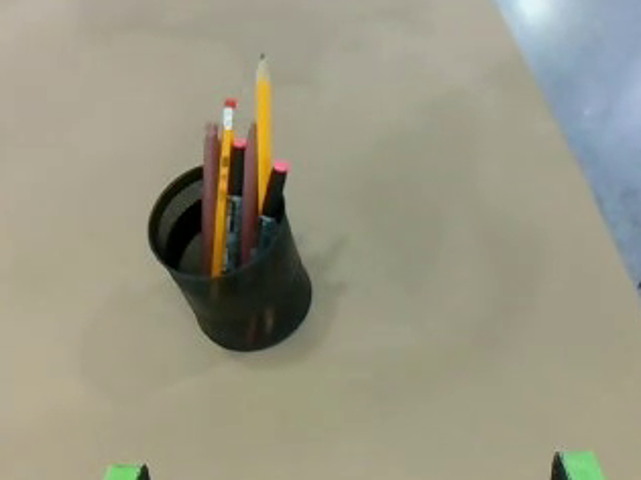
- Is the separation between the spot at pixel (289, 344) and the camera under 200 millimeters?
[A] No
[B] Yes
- A
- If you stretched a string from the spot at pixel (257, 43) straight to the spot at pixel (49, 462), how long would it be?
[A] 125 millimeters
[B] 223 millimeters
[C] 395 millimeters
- C
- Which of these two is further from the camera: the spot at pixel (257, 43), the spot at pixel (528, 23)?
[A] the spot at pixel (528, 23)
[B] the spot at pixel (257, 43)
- A
